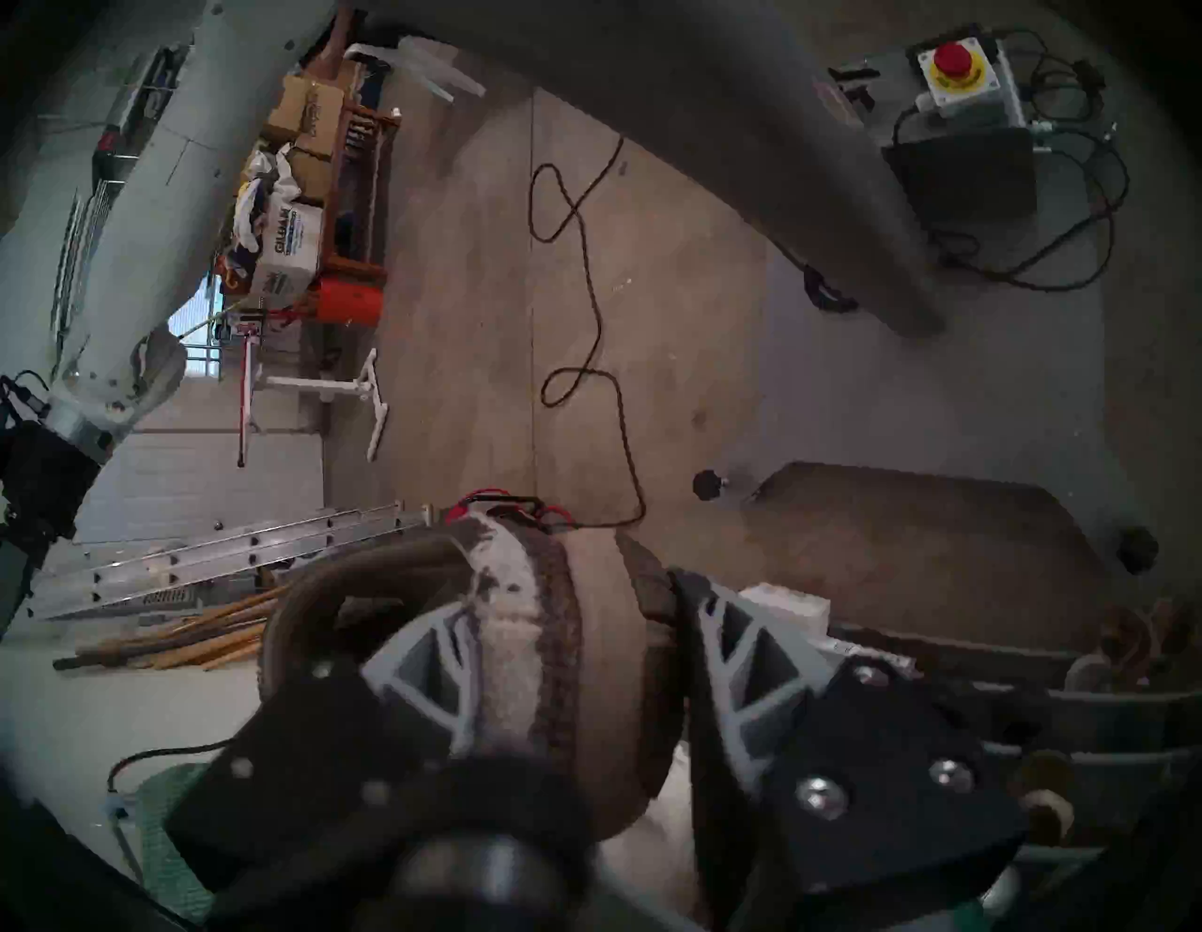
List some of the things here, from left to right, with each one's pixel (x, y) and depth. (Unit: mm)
wooden stick: [169, 659], 1154 mm
brown cardboard box: [283, 125], 2076 mm
white box: [287, 264], 2247 mm
brown cardboard box: [313, 174], 2288 mm
brown cardboard box: [323, 106], 2229 mm
white metal stand: [365, 387], 2660 mm
white box: [949, 99], 351 mm
black cable: [1008, 275], 547 mm

